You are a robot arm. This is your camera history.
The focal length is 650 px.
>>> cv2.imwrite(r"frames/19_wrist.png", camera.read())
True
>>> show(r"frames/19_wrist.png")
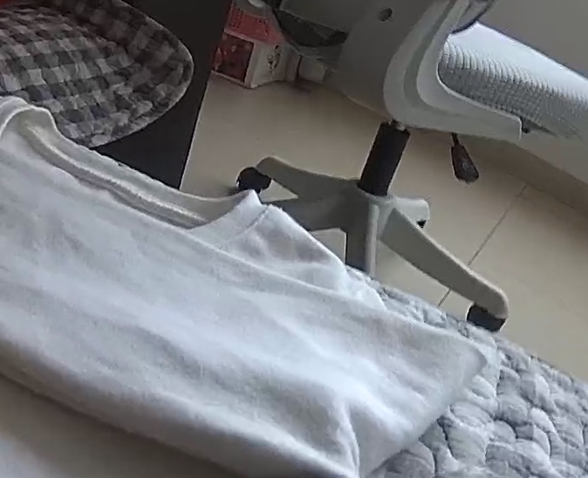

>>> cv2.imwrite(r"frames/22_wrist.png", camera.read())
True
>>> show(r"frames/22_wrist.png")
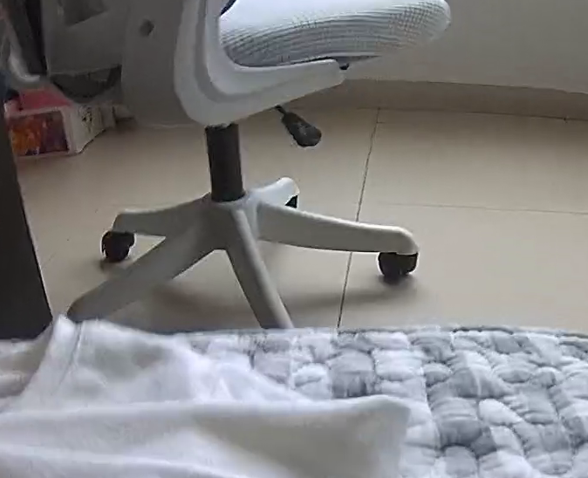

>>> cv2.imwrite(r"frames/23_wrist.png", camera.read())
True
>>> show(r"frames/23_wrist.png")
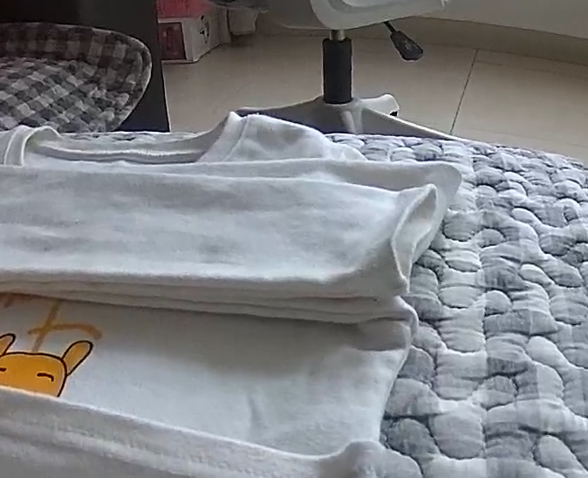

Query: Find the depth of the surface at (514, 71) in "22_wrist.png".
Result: 1.926 m or so.
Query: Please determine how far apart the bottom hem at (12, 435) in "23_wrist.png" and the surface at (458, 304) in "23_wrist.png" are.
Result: approx 0.168 m
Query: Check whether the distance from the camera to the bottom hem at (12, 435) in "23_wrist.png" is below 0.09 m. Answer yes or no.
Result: no
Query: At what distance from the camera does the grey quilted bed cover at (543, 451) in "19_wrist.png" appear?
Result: Depth: 0.231 m.
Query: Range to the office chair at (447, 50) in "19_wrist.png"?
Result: I'd say 0.682 m.
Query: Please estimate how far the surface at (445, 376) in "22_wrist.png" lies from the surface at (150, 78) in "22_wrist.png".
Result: The distance is about 0.468 m.
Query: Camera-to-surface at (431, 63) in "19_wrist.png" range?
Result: Its depth is about 0.667 m.
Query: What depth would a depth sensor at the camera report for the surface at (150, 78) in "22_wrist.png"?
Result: That's 0.603 m.
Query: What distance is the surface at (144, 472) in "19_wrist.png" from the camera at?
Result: 0.164 m from the camera.
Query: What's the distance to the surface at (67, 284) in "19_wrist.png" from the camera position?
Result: About 0.214 m.
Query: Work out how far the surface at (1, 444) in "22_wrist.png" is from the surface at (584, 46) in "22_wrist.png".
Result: About 2.042 m apart.
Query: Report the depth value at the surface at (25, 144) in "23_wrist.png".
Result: The depth is 0.390 m.
